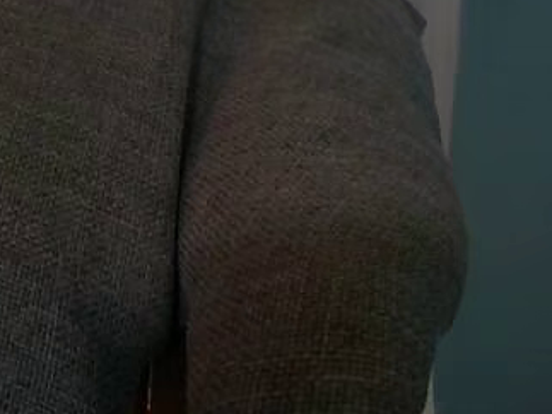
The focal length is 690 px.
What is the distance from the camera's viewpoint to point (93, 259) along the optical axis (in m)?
0.093

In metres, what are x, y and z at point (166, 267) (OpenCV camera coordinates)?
(-0.015, 0.008, 0.095)

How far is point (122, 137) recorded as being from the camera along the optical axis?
0.344 feet

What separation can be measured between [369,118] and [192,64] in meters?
0.032

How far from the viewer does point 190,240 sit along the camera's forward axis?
0.094 m

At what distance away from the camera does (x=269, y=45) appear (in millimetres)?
122

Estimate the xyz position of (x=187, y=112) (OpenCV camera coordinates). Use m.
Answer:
(-0.014, -0.015, 0.112)

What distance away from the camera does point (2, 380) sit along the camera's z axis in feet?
0.263

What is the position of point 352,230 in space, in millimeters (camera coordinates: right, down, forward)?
(9, 3, 85)

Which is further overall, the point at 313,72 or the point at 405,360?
the point at 313,72

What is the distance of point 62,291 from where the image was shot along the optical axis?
89mm

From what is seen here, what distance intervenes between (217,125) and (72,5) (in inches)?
1.48

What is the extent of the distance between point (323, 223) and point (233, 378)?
22 millimetres

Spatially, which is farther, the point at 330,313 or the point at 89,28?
the point at 89,28

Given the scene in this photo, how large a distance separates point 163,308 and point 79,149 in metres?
0.028

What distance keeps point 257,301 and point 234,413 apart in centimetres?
1.3

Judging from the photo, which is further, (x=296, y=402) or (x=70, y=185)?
(x=70, y=185)

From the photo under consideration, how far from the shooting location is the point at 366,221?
8.7cm

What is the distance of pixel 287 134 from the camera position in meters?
0.101

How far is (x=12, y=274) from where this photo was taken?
87mm
